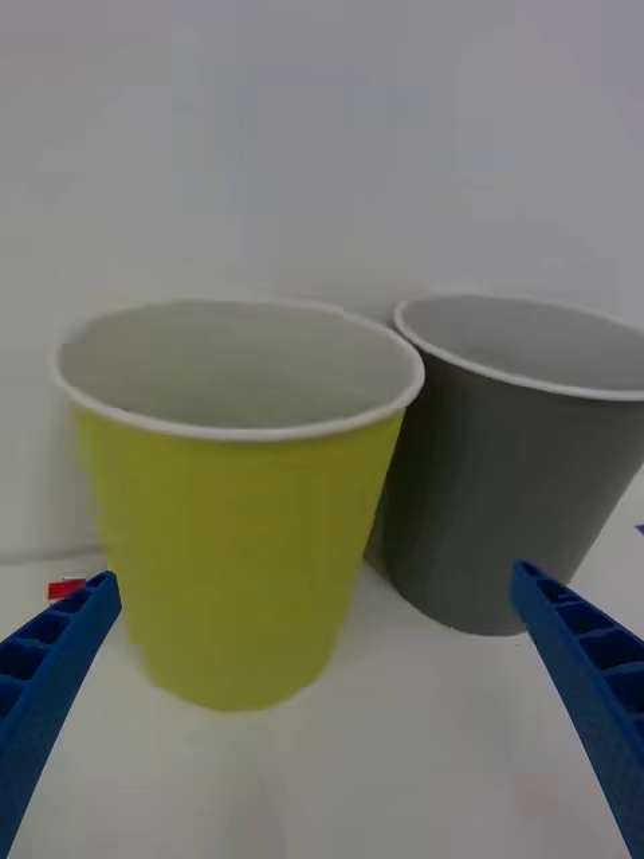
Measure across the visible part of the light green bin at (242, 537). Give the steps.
True size ~ 26.0 cm
Opposite edges: (143, 656), (261, 303)
Size in the image = sqrt((261 - 143)**2 + (656 - 303)**2) = 372 px
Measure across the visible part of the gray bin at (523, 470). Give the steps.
True size ~ 28.1 cm
Opposite edges: (505, 635), (521, 300)
Size in the image = sqrt((521 - 505)**2 + (635 - 300)**2) = 335 px
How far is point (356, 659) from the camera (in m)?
0.397
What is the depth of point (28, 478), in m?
0.415
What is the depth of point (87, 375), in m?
0.308
